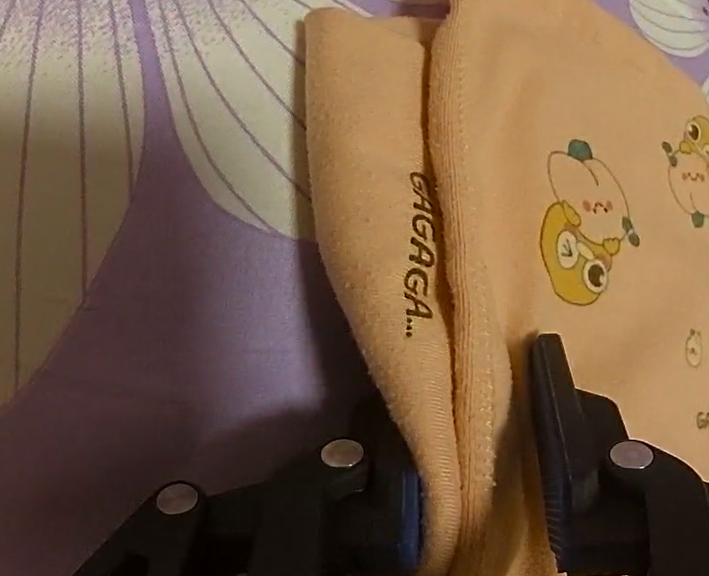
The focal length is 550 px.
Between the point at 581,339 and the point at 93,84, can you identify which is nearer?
the point at 93,84

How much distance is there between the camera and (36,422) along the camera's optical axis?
8.3cm

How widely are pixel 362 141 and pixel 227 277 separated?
0.037m

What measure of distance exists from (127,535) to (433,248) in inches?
2.98

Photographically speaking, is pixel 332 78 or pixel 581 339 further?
pixel 581 339

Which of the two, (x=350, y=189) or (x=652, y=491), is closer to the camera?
(x=652, y=491)

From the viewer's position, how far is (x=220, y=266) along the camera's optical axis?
10.1 cm

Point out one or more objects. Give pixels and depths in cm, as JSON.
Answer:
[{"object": "orange printed garment", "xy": [628, 223], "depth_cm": 15.0}]

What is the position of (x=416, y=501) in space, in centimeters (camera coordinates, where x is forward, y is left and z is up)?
(8.5, -0.8, -3.4)

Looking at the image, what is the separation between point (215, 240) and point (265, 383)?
2.8 centimetres

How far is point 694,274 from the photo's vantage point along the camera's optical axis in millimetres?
166

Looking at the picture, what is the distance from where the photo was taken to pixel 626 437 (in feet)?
0.279

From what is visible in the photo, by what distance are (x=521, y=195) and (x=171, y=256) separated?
82 mm

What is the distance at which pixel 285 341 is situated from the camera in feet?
0.346

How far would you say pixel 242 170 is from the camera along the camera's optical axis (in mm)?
105

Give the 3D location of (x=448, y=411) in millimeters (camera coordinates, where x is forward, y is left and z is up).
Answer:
(98, -16, -22)

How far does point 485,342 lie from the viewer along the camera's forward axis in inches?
4.06

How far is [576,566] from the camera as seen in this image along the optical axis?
0.229 ft
